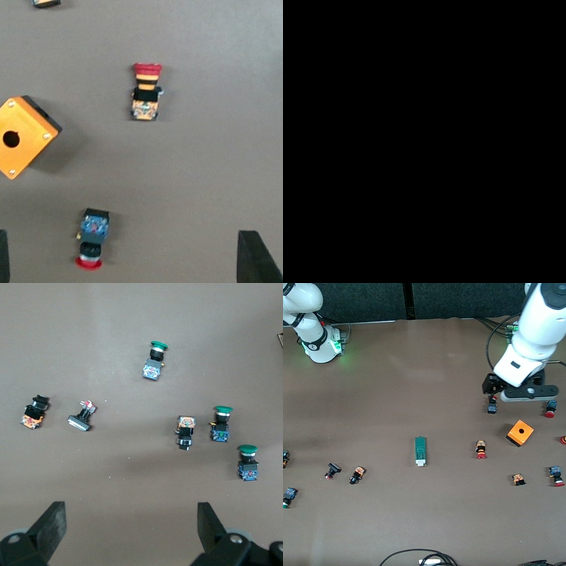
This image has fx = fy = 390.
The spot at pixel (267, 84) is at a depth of 53.3 cm.
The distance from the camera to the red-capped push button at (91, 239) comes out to 55.2 cm.
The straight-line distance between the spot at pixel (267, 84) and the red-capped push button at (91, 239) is 32.5 cm.
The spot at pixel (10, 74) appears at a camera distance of 53.7 cm.
